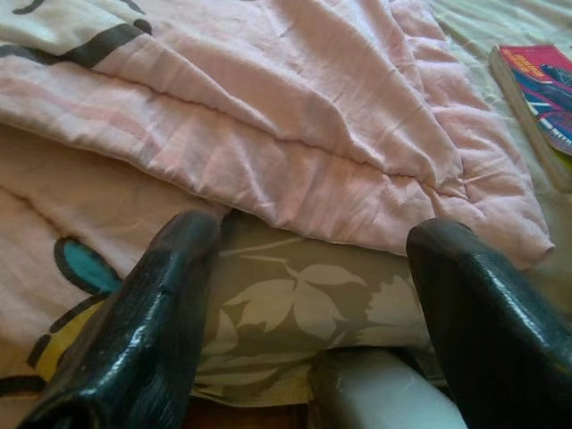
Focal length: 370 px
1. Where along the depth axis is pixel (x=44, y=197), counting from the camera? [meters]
About 0.169m
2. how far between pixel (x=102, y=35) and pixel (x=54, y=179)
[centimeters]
About 8.1cm
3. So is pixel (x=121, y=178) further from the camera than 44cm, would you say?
No
